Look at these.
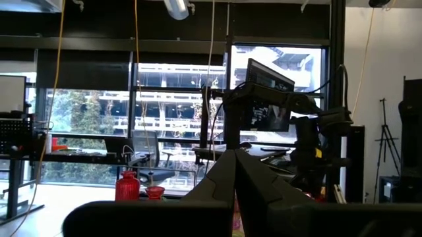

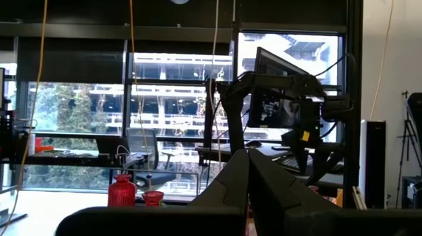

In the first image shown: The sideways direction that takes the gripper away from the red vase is right.
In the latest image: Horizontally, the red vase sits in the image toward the left.
